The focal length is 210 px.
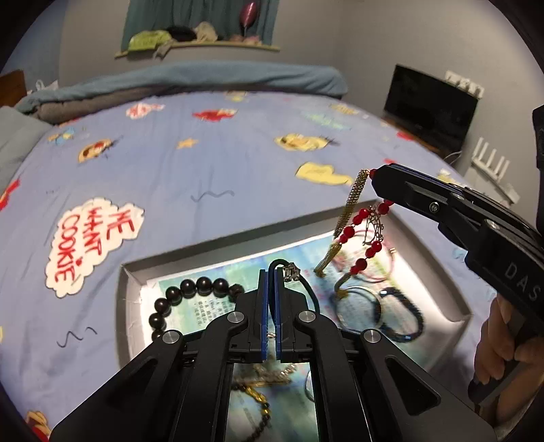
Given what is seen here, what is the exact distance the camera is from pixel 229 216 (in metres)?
0.241

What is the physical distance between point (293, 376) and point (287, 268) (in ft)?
0.282

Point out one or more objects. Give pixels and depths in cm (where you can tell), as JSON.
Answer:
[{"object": "black bead bracelet", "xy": [190, 292]}, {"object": "blue bead bracelet", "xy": [408, 320]}, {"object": "thin metal ring", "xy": [360, 302]}, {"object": "small silver charm", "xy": [292, 272], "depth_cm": 14.3}, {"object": "red bead strand", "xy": [350, 231]}, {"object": "shallow grey box", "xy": [129, 289], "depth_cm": 14.4}]

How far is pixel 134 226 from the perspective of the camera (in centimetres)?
20.8

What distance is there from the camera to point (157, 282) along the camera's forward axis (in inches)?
6.54

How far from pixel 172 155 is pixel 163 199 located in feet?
0.442

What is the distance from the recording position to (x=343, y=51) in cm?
159.7

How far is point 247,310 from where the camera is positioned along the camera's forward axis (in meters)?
0.087

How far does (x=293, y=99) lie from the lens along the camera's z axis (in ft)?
2.556

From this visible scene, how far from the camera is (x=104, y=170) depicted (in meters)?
0.284

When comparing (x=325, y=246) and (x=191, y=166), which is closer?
(x=325, y=246)

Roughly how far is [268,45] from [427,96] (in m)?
1.564

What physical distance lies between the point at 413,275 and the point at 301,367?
16.5 cm

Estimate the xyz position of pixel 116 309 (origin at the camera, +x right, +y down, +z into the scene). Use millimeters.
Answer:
(-118, 65, 117)

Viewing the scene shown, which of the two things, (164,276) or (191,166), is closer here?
(164,276)

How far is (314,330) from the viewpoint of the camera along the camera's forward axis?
2.76 inches

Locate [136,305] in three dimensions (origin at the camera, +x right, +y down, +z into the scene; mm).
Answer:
(-118, 71, 144)

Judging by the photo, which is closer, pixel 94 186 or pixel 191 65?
pixel 94 186
